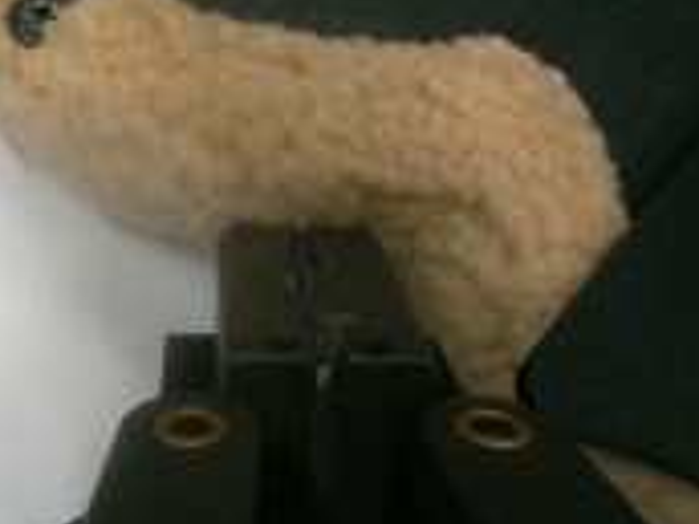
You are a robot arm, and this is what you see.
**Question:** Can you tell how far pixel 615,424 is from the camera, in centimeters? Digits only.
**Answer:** 8.0

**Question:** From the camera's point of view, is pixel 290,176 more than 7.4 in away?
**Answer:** No.

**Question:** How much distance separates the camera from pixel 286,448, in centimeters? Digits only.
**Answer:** 7.4

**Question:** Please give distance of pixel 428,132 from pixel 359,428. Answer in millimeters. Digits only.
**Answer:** 30

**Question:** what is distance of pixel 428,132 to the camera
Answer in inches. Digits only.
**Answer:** 3.4

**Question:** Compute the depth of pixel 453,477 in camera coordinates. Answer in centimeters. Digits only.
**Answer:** 6.5

